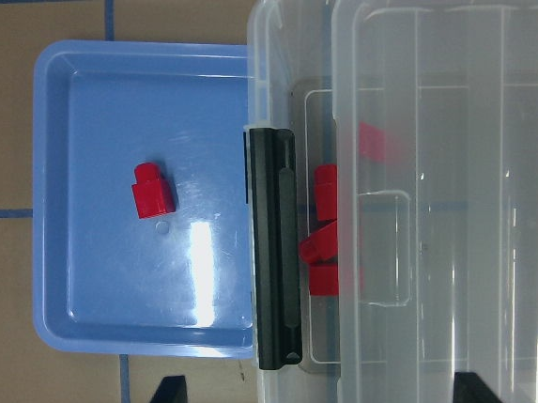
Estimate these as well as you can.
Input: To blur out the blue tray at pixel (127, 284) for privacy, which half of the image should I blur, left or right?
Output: left
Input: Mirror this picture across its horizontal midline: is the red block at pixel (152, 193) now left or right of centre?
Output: left
